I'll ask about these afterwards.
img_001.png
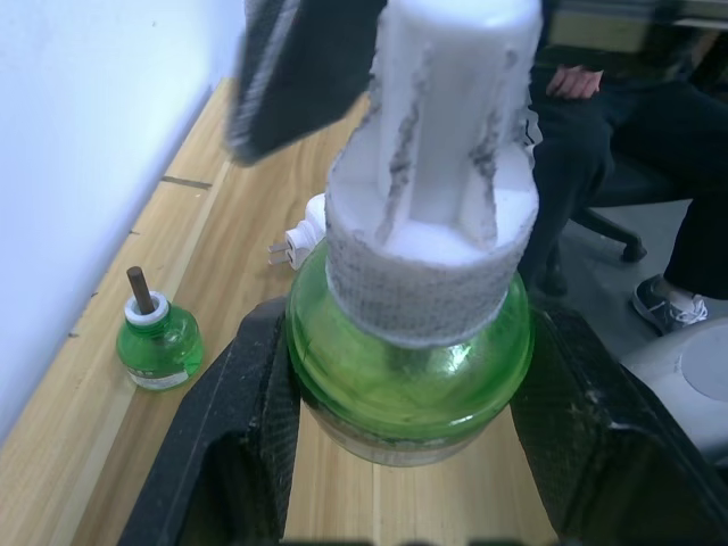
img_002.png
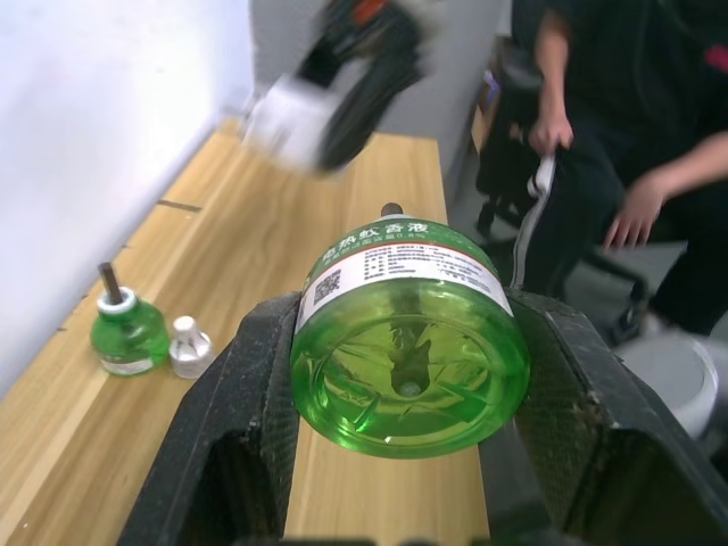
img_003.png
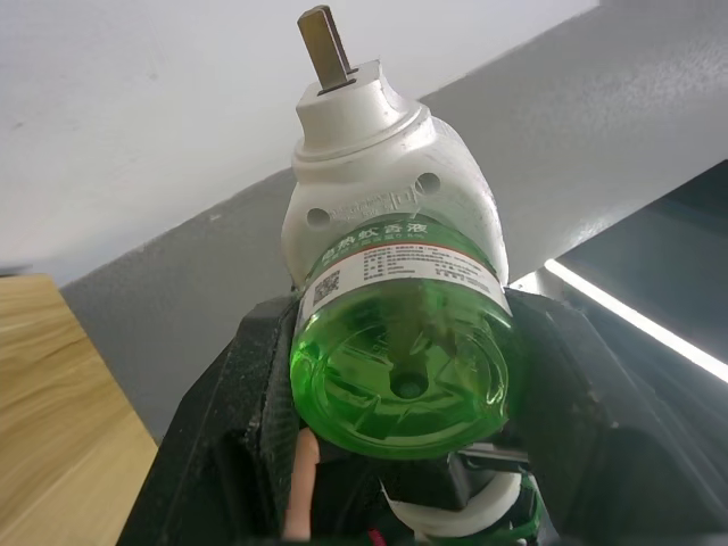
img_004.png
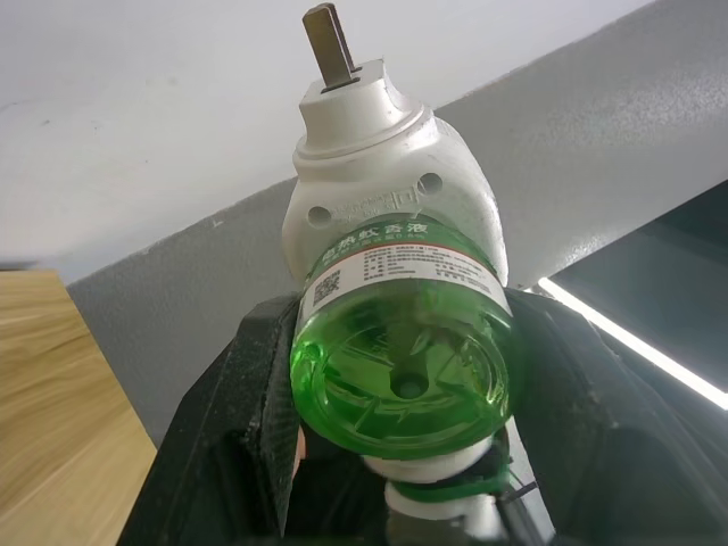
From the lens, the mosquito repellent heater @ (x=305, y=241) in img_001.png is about 32 cm away.
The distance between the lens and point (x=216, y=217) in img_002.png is 43 cm.
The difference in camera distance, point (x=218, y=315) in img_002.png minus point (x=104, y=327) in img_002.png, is 6 cm.
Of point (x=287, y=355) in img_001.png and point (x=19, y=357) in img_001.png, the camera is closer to point (x=287, y=355) in img_001.png.
